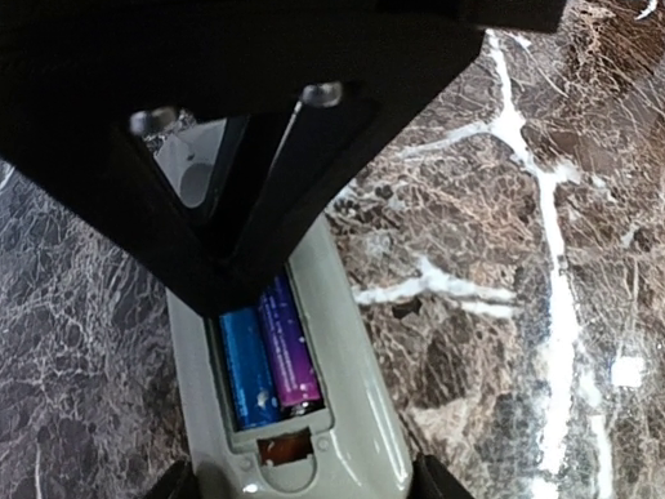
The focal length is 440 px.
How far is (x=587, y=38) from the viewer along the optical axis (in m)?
0.171

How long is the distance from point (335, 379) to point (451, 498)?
0.118 feet

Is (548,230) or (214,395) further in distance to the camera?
(548,230)

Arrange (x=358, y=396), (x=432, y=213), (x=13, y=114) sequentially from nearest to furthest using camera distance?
(x=13, y=114)
(x=358, y=396)
(x=432, y=213)

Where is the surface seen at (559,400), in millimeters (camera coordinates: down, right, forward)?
(40, 62, 105)

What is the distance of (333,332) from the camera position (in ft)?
0.329

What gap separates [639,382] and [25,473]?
19.2cm

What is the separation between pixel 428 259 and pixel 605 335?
59 mm

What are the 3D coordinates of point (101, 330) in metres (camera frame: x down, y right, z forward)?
(0.027, -0.075, 0.129)

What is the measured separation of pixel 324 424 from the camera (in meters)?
0.090

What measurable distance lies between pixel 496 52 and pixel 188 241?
159mm

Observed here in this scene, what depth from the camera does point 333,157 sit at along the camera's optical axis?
0.225 ft

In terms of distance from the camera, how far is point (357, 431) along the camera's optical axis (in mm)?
89

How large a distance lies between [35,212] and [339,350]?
0.147 m

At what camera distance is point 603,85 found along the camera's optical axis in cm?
15.5

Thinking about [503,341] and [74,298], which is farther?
[74,298]

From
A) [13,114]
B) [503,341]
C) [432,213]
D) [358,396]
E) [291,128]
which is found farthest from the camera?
[432,213]

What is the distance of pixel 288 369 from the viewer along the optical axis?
0.317 feet

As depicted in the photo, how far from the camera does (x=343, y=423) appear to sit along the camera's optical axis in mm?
90

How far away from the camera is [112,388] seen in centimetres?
12.0

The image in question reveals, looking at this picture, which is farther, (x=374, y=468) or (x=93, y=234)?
(x=93, y=234)

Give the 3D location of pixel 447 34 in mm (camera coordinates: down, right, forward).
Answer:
(-27, 15, 51)

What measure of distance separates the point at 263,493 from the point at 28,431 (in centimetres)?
9.2
